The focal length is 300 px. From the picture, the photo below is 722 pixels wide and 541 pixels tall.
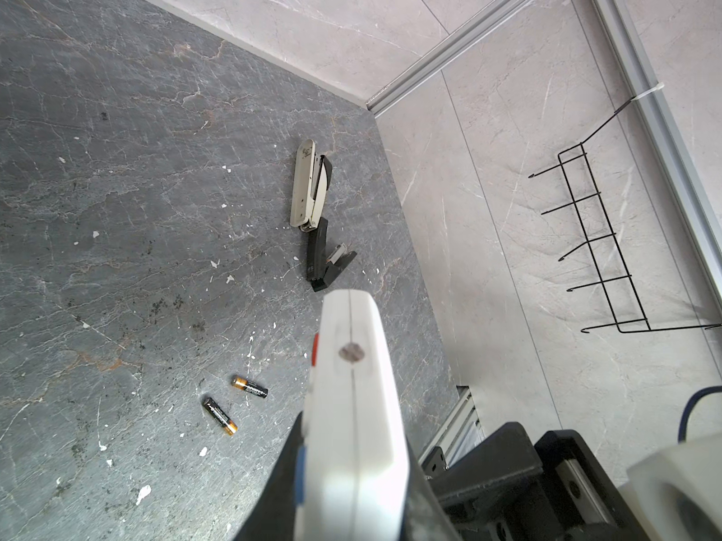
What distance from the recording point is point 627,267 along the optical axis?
0.583 m

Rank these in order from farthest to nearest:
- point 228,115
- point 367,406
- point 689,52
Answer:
point 689,52
point 228,115
point 367,406

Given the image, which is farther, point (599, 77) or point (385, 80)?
point (385, 80)

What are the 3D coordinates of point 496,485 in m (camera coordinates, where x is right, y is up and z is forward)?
(0.057, -0.086, 0.137)

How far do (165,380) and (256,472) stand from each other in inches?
5.44

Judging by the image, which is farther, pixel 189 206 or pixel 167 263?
pixel 189 206

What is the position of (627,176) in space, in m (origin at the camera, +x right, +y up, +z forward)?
(0.481, 0.161, 0.565)

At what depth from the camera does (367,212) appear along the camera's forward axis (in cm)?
63.8

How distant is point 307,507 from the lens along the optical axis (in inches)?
2.18

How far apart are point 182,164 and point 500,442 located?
393 mm

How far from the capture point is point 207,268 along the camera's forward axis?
34.3 centimetres

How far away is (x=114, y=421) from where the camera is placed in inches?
9.93

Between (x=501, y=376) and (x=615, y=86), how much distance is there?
588 millimetres

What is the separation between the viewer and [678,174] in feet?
1.675

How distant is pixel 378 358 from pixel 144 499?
307 millimetres

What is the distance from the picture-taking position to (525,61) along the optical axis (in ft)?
2.058

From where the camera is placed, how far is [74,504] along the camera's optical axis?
0.738ft
